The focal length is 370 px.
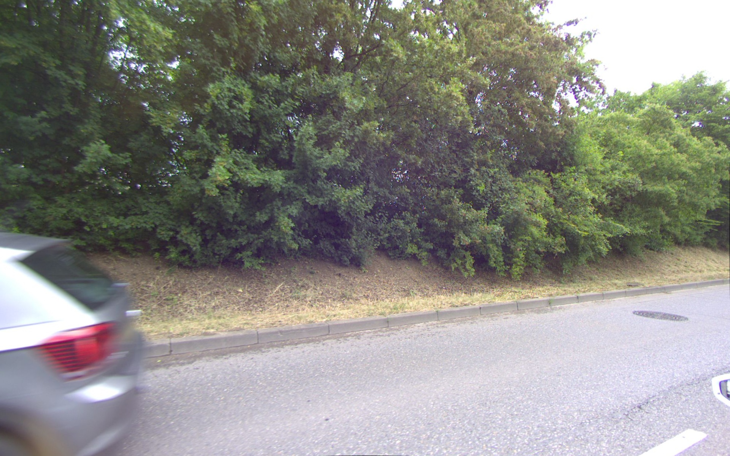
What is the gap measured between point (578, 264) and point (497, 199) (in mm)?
4517

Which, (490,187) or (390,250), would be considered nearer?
(390,250)

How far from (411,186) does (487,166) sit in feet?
7.42

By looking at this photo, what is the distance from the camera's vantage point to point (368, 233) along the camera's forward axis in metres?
9.03

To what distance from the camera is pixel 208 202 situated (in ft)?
20.7

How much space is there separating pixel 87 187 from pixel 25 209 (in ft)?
3.69

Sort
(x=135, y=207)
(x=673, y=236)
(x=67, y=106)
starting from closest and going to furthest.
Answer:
(x=67, y=106) → (x=135, y=207) → (x=673, y=236)

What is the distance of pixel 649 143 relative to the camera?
516 inches

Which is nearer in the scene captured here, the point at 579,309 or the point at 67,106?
the point at 67,106

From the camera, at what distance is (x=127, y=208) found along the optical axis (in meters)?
6.94

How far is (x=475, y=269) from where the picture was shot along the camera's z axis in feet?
32.0

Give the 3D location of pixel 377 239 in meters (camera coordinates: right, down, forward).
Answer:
(0.23, 0.20, 8.88)

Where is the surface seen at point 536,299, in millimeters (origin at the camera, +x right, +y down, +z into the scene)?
(3494, 1369, 7751)

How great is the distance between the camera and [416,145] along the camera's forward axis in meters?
9.10

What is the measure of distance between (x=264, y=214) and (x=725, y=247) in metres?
24.9

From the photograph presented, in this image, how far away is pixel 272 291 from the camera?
675cm

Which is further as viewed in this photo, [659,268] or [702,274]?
[659,268]

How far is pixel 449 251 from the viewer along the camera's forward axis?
9.35 meters

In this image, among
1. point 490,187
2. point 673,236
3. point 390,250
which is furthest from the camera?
point 673,236

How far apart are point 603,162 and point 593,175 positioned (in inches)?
38.5

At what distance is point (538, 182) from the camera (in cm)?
1083

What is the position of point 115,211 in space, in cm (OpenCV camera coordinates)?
(-424, -31, 629)

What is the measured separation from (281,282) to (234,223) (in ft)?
4.40
